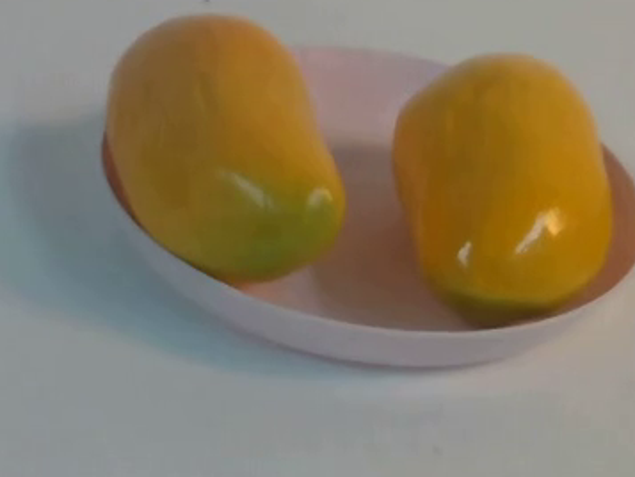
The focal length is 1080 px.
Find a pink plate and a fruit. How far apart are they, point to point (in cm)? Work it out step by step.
Pink plate: pixel (360, 305), depth: about 34.7 cm
Fruit: pixel (225, 166), depth: about 30.9 cm
Gap across the image: about 5.9 cm
Depth gap = 34.7 - 30.9 = 3.8 cm
Distance = sqrt(gap across the image^2 + depth gap^2) = sqrt(5.9^2 + 3.8^2) = 7.0 cm
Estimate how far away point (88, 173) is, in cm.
39.8
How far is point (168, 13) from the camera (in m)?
0.509
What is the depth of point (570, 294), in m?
0.324
